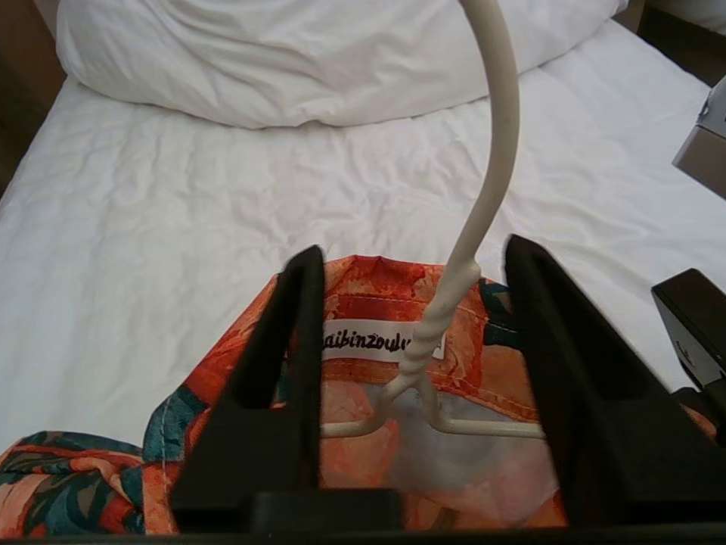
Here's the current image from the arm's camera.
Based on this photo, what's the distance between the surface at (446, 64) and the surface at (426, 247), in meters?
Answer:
0.354 m
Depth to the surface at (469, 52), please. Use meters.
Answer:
0.781 m
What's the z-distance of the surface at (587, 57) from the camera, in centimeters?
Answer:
87.1 cm
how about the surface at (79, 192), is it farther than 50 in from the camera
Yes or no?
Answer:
no
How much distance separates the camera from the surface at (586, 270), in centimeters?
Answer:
53.8 cm
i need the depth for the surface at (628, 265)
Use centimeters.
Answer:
53.2 cm
